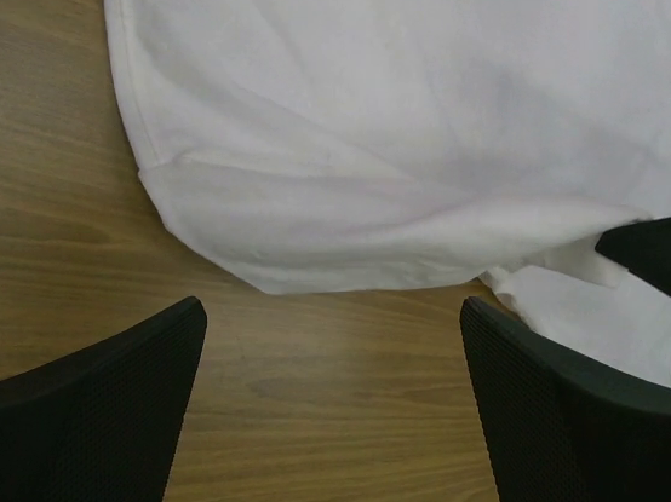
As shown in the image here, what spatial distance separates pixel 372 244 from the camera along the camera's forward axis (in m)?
0.234

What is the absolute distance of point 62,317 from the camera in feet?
0.716

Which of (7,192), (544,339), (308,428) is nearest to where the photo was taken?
(544,339)

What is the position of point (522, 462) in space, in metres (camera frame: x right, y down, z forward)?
(0.039, 0.044, 0.098)

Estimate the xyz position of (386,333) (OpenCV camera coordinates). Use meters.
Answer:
(0.034, 0.054, 0.312)

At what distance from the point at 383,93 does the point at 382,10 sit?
48 millimetres

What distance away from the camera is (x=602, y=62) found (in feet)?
1.260

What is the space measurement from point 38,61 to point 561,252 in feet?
0.863

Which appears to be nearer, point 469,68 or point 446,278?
point 446,278

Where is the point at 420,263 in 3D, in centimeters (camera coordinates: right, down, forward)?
(4.6, 0.6, 25.4)

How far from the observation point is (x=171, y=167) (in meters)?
0.225

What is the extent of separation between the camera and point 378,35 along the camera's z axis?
0.277 metres

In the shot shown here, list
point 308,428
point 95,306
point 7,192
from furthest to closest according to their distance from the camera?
point 308,428 > point 95,306 > point 7,192

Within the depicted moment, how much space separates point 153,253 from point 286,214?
2.66 inches

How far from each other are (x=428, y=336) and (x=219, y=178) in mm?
183

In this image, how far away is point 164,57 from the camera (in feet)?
0.730

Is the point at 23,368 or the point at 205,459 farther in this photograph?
the point at 205,459

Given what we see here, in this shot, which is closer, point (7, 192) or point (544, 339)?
point (544, 339)

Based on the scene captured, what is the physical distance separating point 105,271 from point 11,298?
0.038m

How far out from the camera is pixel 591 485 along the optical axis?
6.9 centimetres

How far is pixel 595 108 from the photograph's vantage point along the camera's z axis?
38.7 cm

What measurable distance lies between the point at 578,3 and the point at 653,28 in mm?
112

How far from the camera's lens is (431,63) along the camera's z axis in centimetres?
29.8
